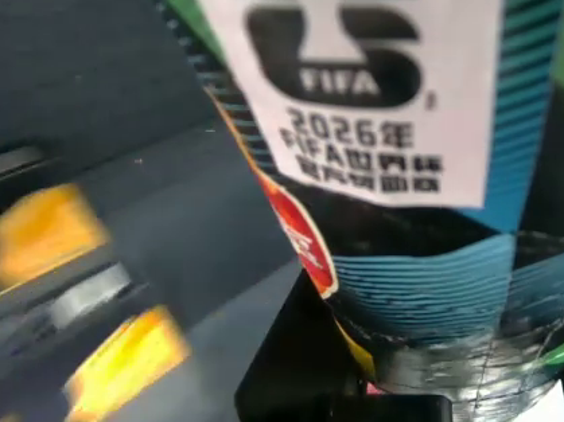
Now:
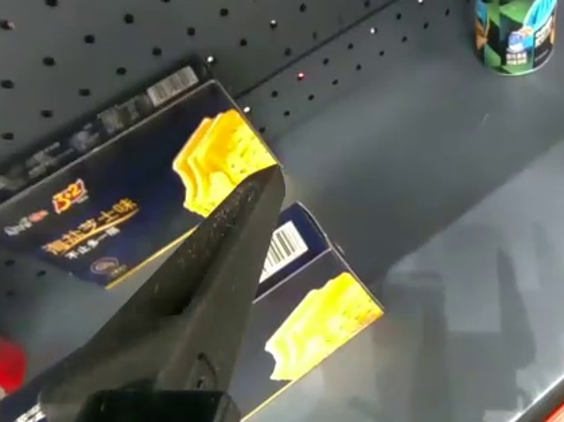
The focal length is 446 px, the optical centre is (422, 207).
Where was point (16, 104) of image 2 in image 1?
out of view
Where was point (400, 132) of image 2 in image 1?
[215, 211]
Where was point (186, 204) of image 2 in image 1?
out of view
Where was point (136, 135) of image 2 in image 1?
out of view
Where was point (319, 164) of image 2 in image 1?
[137, 235]
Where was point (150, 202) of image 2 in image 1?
out of view
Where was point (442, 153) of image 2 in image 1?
[249, 229]
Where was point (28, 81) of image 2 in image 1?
out of view
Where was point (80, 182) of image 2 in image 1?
out of view
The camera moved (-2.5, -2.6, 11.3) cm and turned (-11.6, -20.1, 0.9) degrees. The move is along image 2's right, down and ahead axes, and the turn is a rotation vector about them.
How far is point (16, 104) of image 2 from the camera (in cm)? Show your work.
Match in image 1: out of view, so can't triangulate
Depth by eye ≈ 25.1 cm
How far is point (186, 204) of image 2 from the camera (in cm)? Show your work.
Match in image 1: out of view, so can't triangulate
Depth by eye ≈ 32.0 cm
